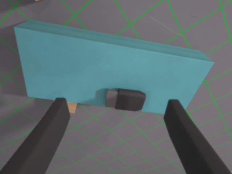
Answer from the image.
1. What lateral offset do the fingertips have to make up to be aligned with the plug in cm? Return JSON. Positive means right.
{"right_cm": 0.8}
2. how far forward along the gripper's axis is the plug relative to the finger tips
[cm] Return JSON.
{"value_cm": 2.2}
